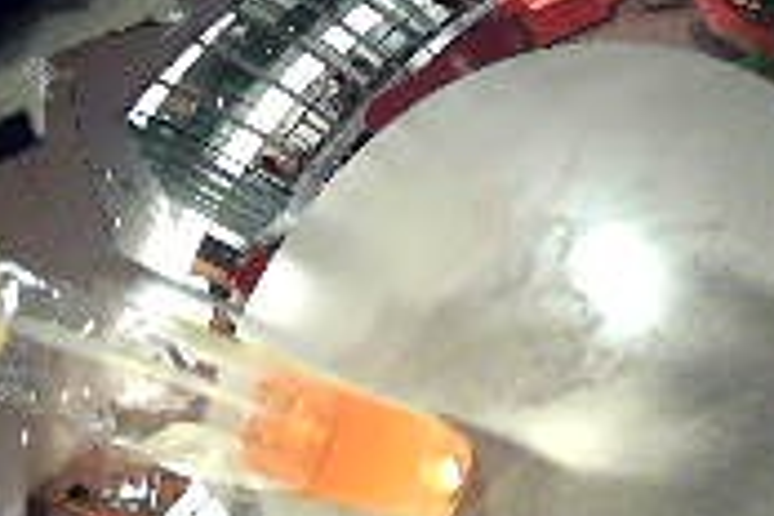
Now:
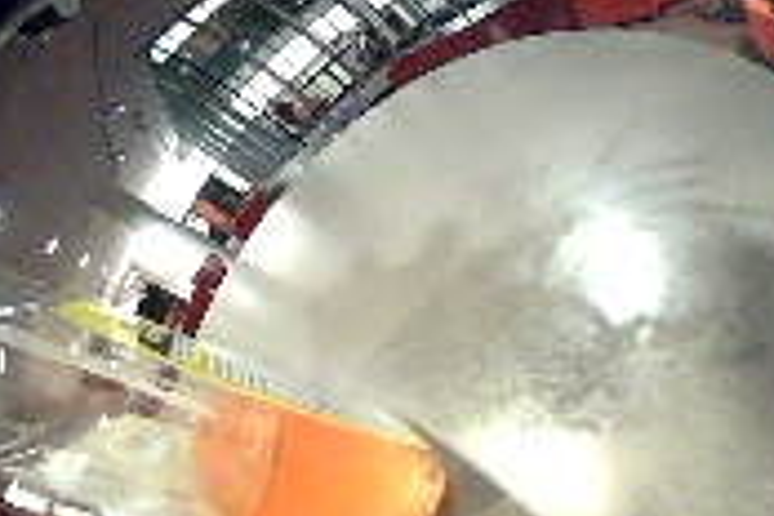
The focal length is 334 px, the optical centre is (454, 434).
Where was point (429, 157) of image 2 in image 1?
[417, 189]
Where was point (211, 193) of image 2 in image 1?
[209, 252]
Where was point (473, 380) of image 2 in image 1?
[485, 365]
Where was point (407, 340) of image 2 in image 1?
[422, 345]
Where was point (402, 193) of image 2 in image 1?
[398, 224]
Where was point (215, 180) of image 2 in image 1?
[211, 238]
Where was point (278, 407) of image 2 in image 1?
[328, 383]
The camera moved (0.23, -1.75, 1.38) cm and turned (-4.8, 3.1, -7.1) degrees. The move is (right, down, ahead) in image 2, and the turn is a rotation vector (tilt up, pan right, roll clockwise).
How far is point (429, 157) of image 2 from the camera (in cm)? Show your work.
Same point in image 1: (417, 189)
Lens distortion: too large to triangulate
Depth by eye ≈ 19.1 cm
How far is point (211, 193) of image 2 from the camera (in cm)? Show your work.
Same point in image 1: (209, 252)
Lens distortion: too large to triangulate
Depth by eye ≈ 298.1 cm
